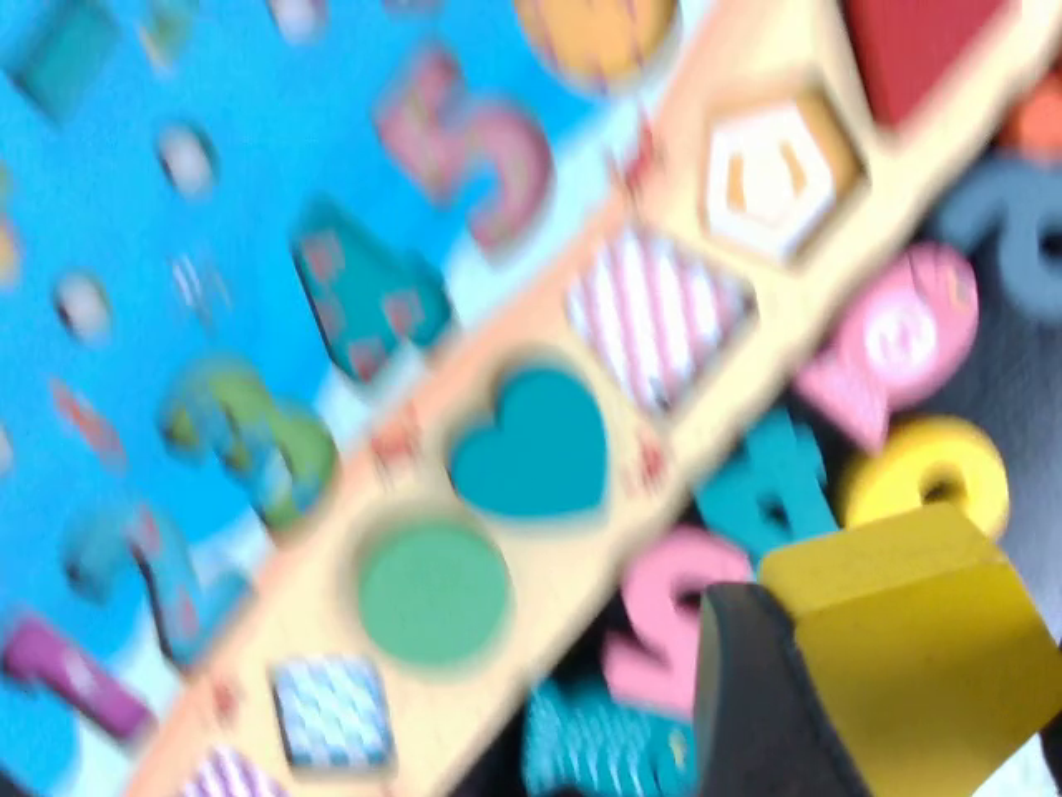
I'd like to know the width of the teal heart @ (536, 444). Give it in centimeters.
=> Close to 3.2 cm.
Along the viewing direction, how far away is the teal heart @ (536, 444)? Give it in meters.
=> Its depth is about 0.212 m.
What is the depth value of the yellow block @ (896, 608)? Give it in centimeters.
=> Maybe 10.3 cm.
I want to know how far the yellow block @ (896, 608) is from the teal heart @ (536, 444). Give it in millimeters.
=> Around 115 mm, point to point.
